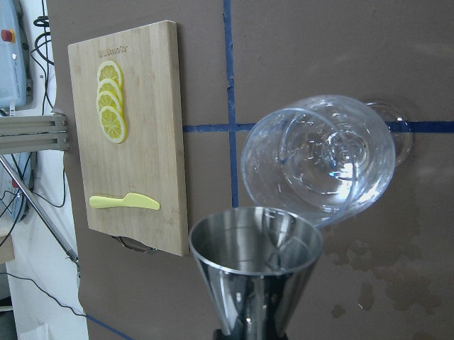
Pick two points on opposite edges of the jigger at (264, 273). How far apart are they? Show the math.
Actual size ~ 5.3 cm
Edge pixels: (201, 273), (310, 273)
Apparent size = 310 - 201 = 109 px
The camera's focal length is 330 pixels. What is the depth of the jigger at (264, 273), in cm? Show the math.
Depth = focal length * actual size / apparent size = 330 * 5.3 / 109 = 16.0 cm
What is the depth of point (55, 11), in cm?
59.1
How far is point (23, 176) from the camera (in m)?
0.93
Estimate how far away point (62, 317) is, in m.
1.01
